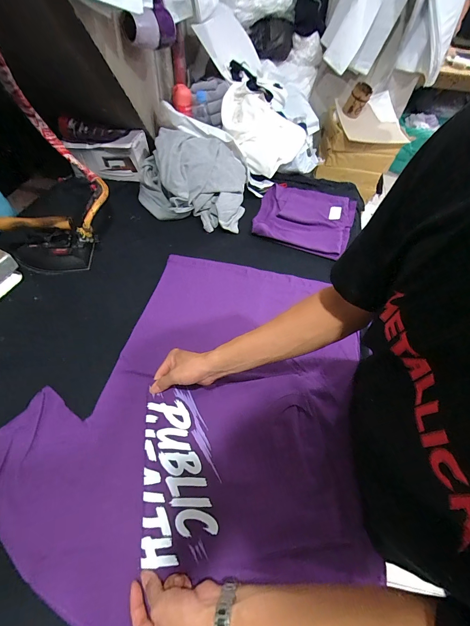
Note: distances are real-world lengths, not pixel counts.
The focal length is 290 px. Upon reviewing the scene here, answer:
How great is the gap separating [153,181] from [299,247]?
50.3 centimetres

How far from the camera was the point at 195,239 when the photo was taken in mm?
872

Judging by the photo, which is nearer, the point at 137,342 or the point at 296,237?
the point at 137,342

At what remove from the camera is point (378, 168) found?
1.509 metres

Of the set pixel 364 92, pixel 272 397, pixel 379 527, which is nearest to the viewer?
pixel 379 527

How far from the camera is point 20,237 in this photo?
744mm

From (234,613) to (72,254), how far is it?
0.791m

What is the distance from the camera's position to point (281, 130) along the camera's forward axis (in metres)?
1.053

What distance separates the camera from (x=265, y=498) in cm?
48.2

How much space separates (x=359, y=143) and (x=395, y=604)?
1679mm

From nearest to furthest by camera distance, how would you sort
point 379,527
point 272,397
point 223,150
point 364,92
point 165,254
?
1. point 379,527
2. point 272,397
3. point 165,254
4. point 223,150
5. point 364,92

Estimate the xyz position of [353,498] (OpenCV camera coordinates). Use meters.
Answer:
(0.196, 0.308, 0.477)

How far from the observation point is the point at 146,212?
91.4 cm

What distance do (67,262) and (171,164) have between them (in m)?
0.417

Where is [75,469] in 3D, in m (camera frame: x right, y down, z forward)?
(-0.275, 0.271, 0.496)

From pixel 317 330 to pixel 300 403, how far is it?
0.185 metres

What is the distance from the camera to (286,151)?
100.4cm

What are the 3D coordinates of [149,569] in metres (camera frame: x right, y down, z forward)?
(-0.123, 0.370, 0.413)

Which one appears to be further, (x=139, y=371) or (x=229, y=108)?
(x=229, y=108)

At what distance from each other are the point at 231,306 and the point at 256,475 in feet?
1.220

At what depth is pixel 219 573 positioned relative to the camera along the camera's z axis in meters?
0.426

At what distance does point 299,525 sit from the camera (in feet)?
1.519

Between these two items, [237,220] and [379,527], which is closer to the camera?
[379,527]
